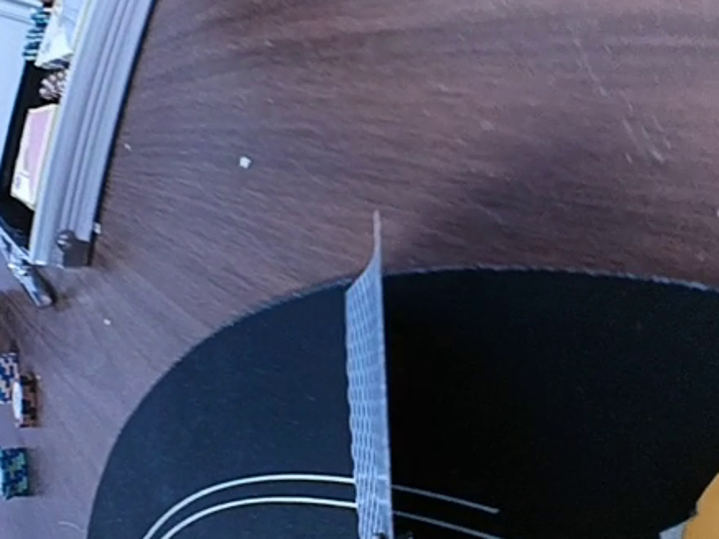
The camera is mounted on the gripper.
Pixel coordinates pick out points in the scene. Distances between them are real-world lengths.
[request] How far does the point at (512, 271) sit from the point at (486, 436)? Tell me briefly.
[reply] ~31 mm
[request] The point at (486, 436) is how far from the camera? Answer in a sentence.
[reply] It's 100 mm away.
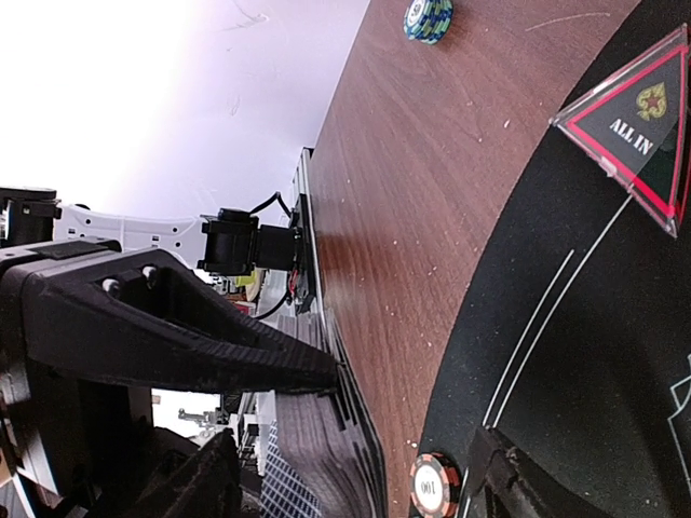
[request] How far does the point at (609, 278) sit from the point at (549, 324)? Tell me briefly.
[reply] ~32 mm
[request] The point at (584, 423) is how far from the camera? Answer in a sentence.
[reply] It's 102 mm away.
